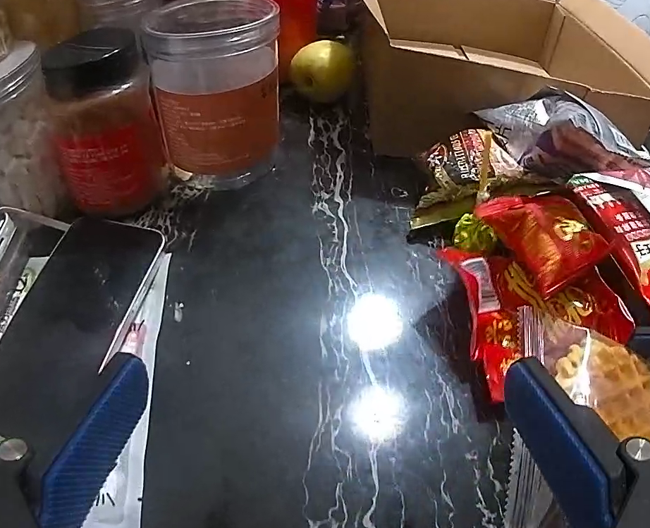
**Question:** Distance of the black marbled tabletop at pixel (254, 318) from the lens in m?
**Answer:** 0.220 meters

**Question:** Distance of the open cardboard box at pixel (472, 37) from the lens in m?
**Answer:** 0.441 meters

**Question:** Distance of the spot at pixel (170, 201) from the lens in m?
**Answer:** 0.272 meters

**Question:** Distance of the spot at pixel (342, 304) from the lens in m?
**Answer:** 0.229 meters

